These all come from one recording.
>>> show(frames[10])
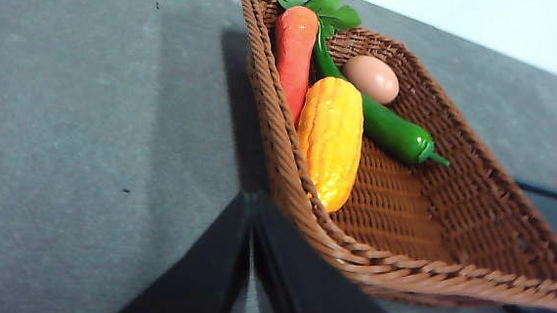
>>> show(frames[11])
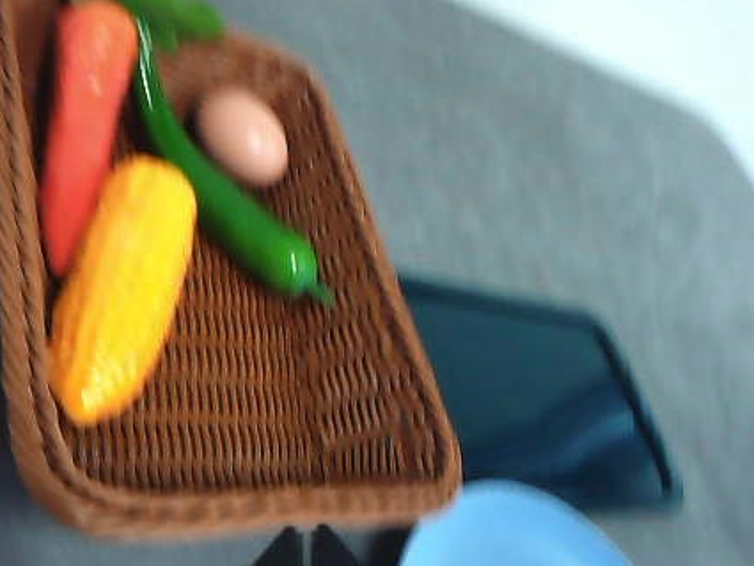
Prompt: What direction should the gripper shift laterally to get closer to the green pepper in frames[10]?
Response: Right

